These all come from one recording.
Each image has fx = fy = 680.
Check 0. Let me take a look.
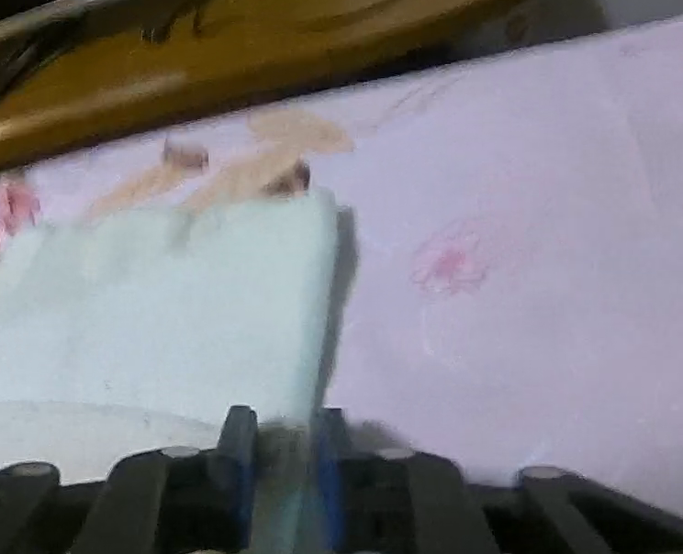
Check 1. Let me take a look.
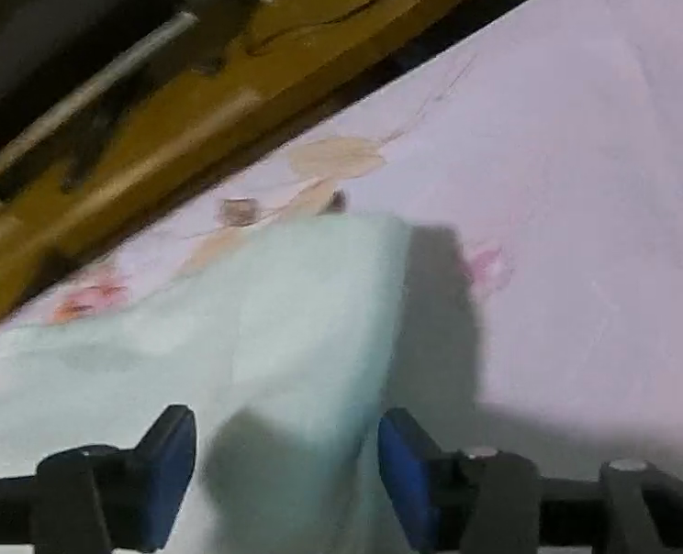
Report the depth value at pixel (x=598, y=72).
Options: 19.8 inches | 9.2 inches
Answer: 9.2 inches
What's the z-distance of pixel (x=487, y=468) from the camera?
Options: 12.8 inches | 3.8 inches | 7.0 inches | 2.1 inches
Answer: 3.8 inches
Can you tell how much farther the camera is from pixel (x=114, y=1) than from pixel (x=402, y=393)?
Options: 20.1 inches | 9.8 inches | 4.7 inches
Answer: 20.1 inches
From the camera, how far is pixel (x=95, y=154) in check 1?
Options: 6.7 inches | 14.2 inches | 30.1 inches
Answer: 30.1 inches
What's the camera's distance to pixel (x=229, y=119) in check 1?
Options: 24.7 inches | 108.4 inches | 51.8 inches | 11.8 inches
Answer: 24.7 inches
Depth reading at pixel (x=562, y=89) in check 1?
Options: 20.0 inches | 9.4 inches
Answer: 9.4 inches
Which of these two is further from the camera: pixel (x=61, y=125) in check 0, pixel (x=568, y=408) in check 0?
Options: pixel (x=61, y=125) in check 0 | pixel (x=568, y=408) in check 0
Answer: pixel (x=61, y=125) in check 0
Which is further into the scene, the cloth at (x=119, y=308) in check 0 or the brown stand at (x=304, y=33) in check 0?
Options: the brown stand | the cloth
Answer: the brown stand
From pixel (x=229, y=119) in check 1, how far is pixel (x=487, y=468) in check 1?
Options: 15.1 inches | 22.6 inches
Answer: 22.6 inches
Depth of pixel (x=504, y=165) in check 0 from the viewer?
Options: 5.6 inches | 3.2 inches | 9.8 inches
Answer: 9.8 inches
